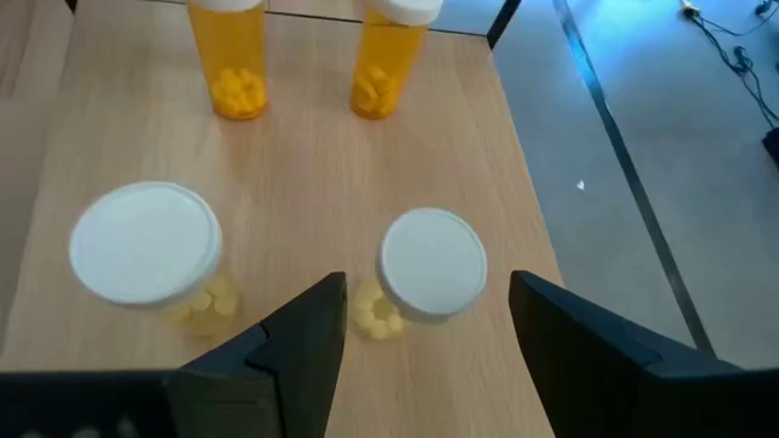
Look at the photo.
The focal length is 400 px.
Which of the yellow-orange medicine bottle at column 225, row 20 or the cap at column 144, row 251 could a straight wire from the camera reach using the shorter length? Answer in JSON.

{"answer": "the cap"}

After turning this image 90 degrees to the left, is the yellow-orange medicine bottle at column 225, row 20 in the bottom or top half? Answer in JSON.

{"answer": "bottom"}

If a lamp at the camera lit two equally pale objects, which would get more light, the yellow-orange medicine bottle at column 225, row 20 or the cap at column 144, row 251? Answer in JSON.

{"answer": "the cap"}

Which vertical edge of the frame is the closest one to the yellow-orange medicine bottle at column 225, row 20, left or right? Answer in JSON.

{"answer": "left"}

